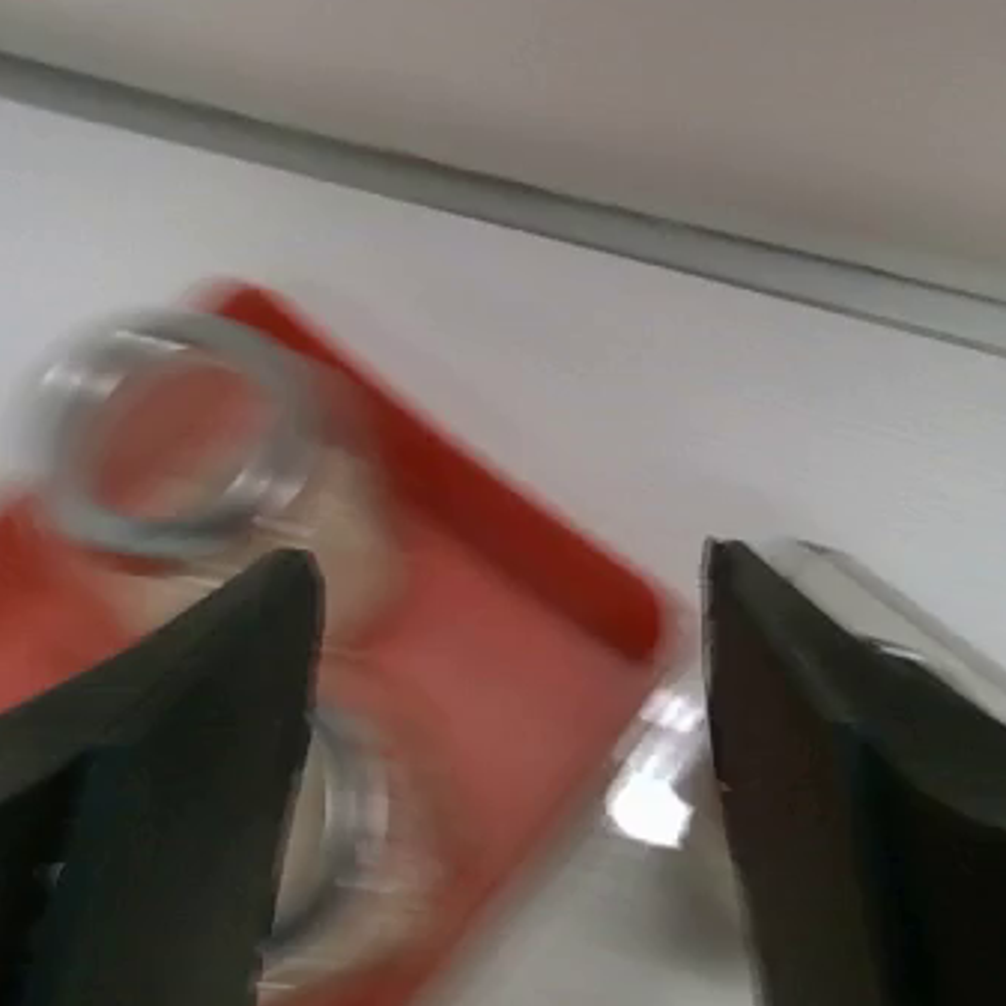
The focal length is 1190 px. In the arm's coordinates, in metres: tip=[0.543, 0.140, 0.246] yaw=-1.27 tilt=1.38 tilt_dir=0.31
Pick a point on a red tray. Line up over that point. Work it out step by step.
Red tray: at (523, 646)
Going straight down, the gripper lands at: (553, 847)
Error right in the image ≈ -0.009 m
Error up in the image ≈ 0.061 m
Image right, in the arm's axes = (cos(yaw), sin(yaw)) = (cos(-1.27), sin(-1.27)) = (0.296, -0.955)
Image up, in the arm's axes = (-sin(yaw), cos(yaw)) = (0.955, 0.296)
Move = error right · image right + error up · image up = -0.009 · (0.296, -0.955) + 0.061 · (0.955, 0.296) = (0.056, 0.027) m
Goal = tip + move = (0.543, 0.140) + (0.056, 0.027) = (0.599, 0.167) m
Length of the move = √(0.056² + 0.027²) = 0.062 m
Lined up to begin with (within 0.02 m)? 0.062 ≥ 0.02, so no
